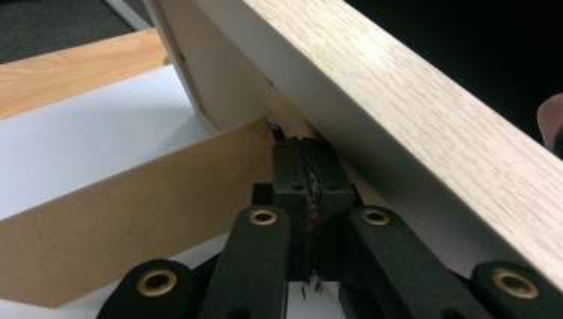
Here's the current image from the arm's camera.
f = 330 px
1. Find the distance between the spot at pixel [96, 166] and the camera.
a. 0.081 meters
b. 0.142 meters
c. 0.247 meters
c
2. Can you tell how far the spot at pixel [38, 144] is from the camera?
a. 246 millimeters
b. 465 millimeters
a
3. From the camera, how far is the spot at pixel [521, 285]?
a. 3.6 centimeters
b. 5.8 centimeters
b
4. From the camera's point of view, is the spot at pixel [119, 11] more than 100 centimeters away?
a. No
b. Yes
b
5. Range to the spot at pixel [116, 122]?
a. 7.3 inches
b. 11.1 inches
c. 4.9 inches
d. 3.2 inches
b
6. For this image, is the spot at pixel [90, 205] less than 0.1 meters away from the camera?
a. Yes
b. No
b
